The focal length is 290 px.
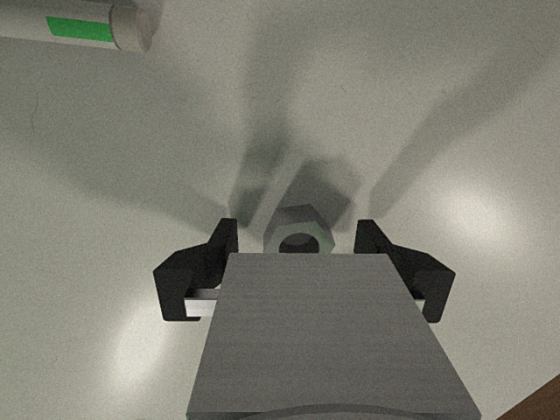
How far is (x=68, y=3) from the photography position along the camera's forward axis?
0.317ft

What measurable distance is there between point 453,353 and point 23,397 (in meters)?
0.345

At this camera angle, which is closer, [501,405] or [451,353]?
[451,353]

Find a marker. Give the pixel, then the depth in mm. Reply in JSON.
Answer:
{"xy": [77, 24], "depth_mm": 97}

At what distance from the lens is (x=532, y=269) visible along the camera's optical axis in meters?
0.185

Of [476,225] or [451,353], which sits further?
[451,353]

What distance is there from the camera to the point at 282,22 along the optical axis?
0.365ft

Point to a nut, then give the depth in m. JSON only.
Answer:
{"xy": [297, 223], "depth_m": 0.139}

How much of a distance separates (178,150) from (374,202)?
0.102 m

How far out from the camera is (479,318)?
0.208m

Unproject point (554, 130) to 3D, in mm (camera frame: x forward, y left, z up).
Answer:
(139, -131, 38)

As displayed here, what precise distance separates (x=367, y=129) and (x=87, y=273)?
17.4cm

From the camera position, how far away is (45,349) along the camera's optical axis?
0.204m

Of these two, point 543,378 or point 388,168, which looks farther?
point 543,378

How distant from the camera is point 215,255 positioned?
12.5 centimetres

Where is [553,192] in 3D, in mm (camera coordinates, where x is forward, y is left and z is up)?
(156, -147, 10)

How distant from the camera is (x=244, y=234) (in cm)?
16.1

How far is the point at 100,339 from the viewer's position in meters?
0.201

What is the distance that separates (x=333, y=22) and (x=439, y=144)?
75mm
